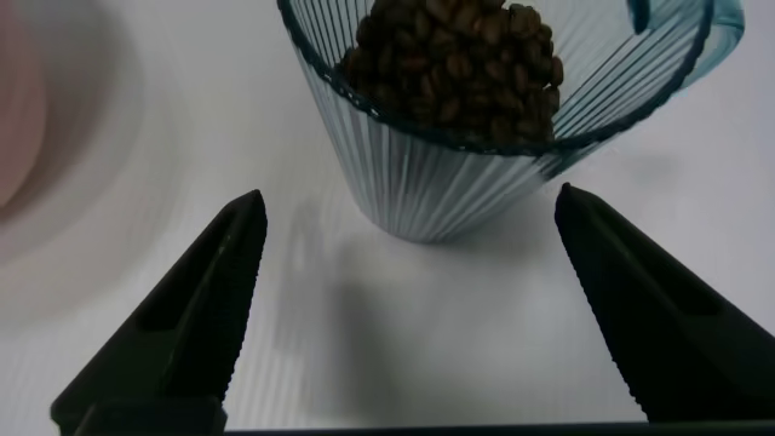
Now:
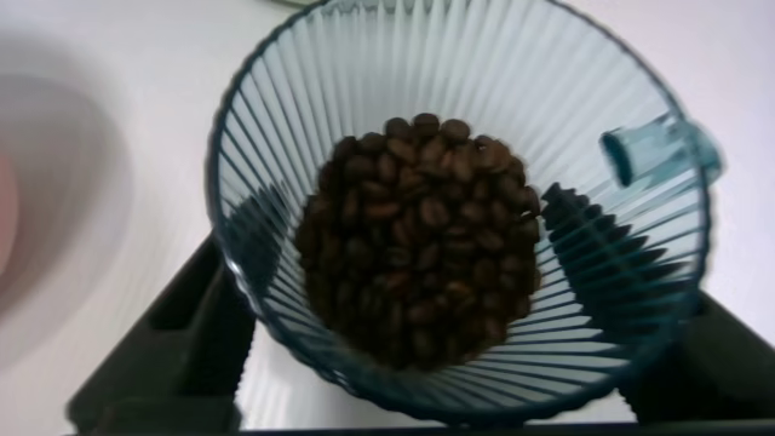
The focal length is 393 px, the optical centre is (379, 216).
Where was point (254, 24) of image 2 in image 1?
out of view
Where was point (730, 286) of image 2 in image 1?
[731, 156]
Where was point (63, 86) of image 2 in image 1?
out of view
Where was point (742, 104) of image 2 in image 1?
out of view
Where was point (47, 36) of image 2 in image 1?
out of view
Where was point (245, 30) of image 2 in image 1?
out of view
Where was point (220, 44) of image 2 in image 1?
out of view
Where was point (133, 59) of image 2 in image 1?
out of view
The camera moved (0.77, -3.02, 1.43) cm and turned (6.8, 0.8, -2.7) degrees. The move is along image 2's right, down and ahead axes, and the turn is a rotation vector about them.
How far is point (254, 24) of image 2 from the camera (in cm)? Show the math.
Match in image 1: out of view, so can't triangulate
Estimated depth ≈ 21.5 cm
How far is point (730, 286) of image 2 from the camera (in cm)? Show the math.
Match in image 1: (731, 156)
Lens distortion: small
Without the rotation = (731, 156) rotated by (-6.8, -0.8, 2.7) degrees = (720, 220)
Disparity in y = 220 - 286 = -66 px
Pixels from centre = 220 - 216 = 4 px
Depth = (focal length × move down - pixels from centre × move ahead) / disparity = (393 × (-3.02) - 4 × 1.43) / (-66) = (-1186.86 - 5.72) / (-66) = -1192.58 / (-66) = 18.1 cm
